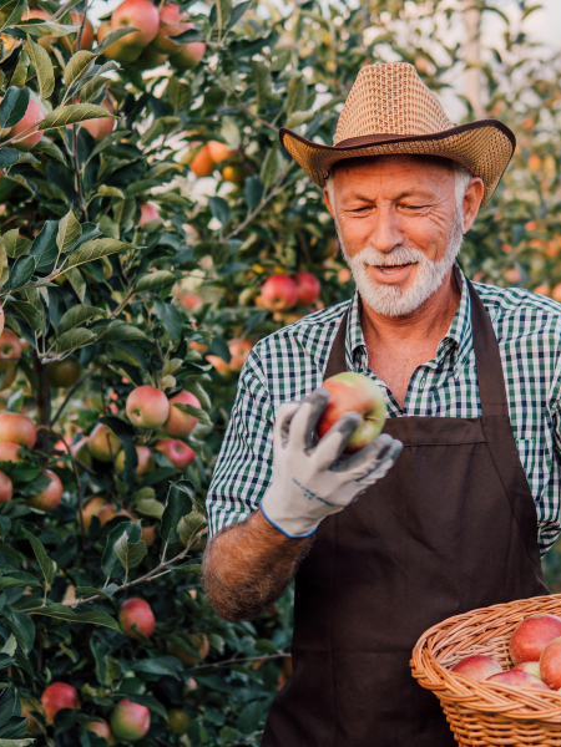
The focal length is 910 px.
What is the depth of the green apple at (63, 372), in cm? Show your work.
Edge pixels: (47, 371), (80, 371)
Actual span ≈ 6.7 cm
Apparent span = 80 - 47 = 33 px
Depth = focal length · actual span / apparent span = 910 · 6.7 / 33 = 184.8 cm
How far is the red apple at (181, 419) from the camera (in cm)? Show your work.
Edge pixels: (187, 390), (176, 437)
Actual span ≈ 9.8 cm
Apparent span = √((187 - 176)² + (437 - 390)²) = 48 px
Depth = focal length · actual span / apparent span = 910 · 9.8 / 48 = 185.8 cm
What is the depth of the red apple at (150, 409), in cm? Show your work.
Edge pixels: (125, 406), (169, 406)
Actual span ≈ 8.5 cm
Apparent span = 169 - 125 = 44 px
Depth = focal length · actual span / apparent span = 910 · 8.5 / 44 = 175.8 cm
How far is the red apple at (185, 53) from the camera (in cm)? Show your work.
Edge pixels: (170, 55), (203, 55)
Actual span ≈ 7.1 cm
Apparent span = 203 - 170 = 33 px
Depth = focal length · actual span / apparent span = 910 · 7.1 / 33 = 195.8 cm
